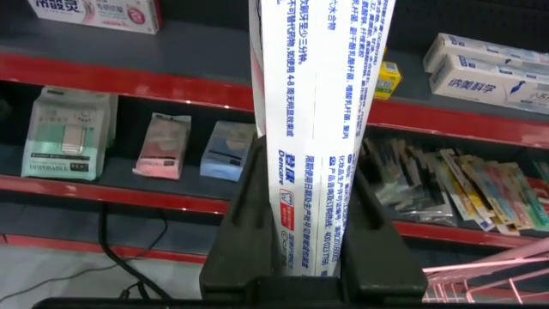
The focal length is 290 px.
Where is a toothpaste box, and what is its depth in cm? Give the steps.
Pixel: (132, 15)
Opposite edges: (39, 17), (159, 17)
Apparent size = 159 - 39 = 120 px
Real size ≈ 19.6 cm
Distance = focal length · real size / apparent size = 290 · 19.6 / 120 = 47.4 cm
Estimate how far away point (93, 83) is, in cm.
43.9
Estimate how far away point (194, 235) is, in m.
1.08
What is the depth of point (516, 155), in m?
0.91
